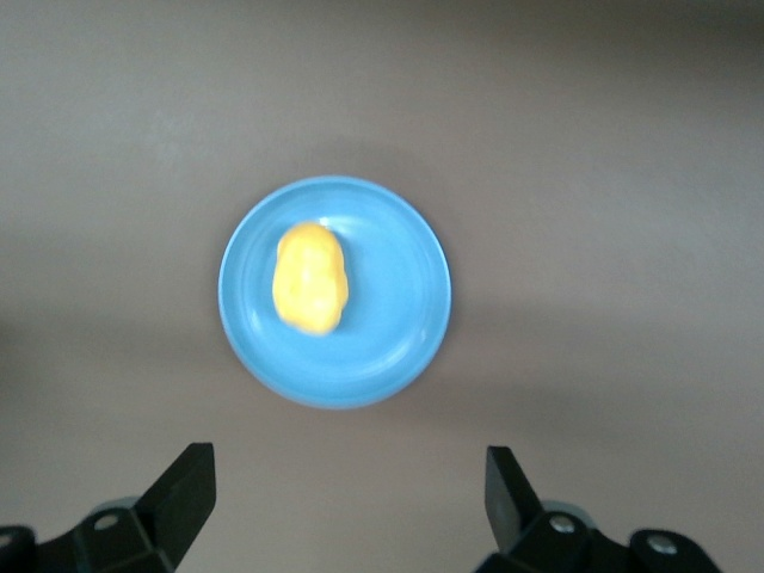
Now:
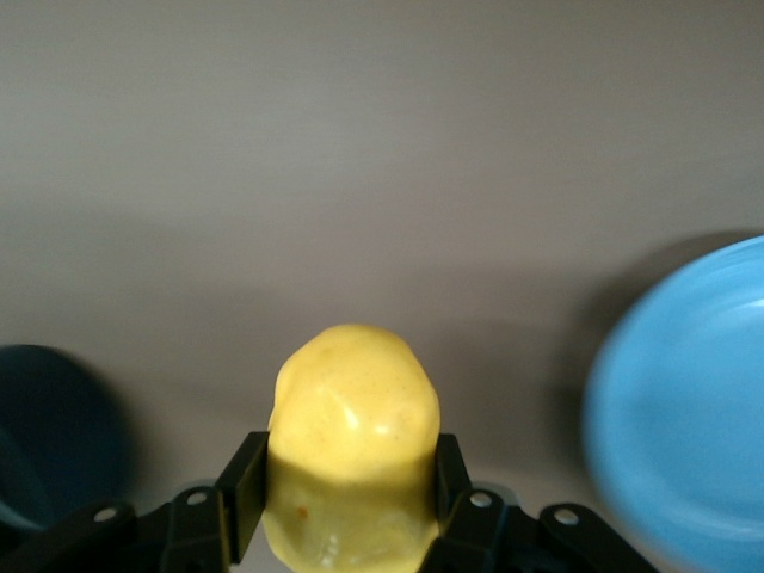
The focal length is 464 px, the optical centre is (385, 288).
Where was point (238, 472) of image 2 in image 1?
on the gripper
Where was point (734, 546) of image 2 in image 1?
[311, 393]
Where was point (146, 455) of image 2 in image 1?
out of view
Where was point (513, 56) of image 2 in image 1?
[161, 68]
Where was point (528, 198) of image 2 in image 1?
[176, 163]
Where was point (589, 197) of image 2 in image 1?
[214, 164]
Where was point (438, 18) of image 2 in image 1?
[110, 37]
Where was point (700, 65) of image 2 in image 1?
[274, 84]
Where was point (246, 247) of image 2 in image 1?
out of view
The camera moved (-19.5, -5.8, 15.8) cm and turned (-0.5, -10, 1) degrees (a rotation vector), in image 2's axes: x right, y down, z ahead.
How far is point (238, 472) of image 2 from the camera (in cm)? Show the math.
Match in image 1: it moves with the camera, so can't triangulate
Depth: about 12.9 cm
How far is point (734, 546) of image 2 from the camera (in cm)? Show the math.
Match in image 1: (311, 393)
Lens distortion: small
Corrected for the turn = (311, 393) rotated by (0.5, 10, -1) degrees = (394, 388)
Shift in x = 394 - 734 = -340 px
Pixels from centre = 394 - 385 = 9 px
Depth = (focal length * move right - pixels from centre * move ahead) / shift = (464 * (-19.5) - 9 * 15.8) / (-340) = (-9048 - 142.2) / (-340) = -9190.2 / (-340) = 27.0 cm
